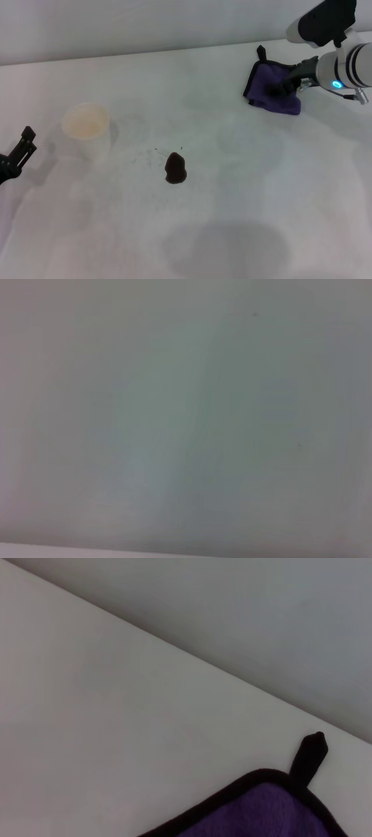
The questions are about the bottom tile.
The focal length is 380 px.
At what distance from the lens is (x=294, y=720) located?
1.173 feet

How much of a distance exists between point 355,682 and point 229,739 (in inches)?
5.36

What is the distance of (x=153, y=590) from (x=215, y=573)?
0.066 m

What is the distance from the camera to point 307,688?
38.9 cm

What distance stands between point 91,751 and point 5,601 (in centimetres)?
16.8

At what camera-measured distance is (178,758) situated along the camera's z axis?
0.305m

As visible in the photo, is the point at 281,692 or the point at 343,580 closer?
the point at 343,580

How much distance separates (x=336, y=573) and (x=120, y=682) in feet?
0.634

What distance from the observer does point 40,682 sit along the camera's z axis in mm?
311

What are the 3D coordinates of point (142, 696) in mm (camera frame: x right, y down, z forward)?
(-37, -1, 329)

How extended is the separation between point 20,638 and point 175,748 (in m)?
0.162

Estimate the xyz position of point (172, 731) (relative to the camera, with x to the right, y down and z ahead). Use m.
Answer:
(-0.011, 0.028, 0.318)

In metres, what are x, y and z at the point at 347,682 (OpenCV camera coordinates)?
(0.154, -0.015, 0.361)

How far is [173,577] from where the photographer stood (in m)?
0.338

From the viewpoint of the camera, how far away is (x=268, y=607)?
0.329 meters

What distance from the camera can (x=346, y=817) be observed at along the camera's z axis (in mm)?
319

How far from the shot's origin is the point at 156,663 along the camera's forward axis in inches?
13.87

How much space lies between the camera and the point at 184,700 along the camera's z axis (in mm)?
339

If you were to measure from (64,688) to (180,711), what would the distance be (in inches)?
3.85
